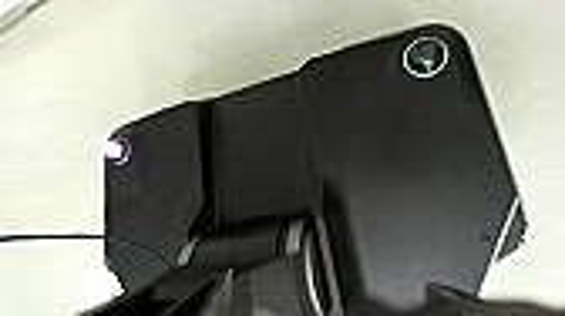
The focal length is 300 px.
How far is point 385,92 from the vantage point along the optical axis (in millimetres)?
405

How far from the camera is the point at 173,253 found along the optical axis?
0.495 meters

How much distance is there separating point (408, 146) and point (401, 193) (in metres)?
0.061

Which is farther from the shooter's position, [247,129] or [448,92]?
[247,129]

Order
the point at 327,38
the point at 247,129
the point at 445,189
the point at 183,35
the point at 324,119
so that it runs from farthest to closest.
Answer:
1. the point at 183,35
2. the point at 327,38
3. the point at 247,129
4. the point at 324,119
5. the point at 445,189

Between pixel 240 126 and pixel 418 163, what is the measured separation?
294 millimetres

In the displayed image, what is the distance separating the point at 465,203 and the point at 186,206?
401mm

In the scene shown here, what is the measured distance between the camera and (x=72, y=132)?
0.991 meters

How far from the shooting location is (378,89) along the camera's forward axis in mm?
409

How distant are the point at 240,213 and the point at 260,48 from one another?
0.472 m

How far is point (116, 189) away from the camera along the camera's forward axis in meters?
0.566

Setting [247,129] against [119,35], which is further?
[119,35]

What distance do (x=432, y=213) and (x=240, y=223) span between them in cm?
27.7

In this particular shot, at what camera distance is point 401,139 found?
392 mm

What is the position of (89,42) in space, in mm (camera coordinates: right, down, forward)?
(-631, -379, 993)

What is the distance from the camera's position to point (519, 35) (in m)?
0.591

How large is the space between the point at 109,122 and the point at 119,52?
0.223 metres

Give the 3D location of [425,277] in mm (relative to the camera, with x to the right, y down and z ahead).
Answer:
(172, 144, 364)

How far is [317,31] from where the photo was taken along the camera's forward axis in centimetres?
73.6

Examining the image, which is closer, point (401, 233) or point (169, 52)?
point (401, 233)

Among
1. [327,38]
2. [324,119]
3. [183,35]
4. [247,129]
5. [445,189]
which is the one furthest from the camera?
[183,35]

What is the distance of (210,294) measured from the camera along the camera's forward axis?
0.130m

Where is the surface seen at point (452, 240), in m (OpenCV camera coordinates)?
(0.202, 0.099, 0.360)
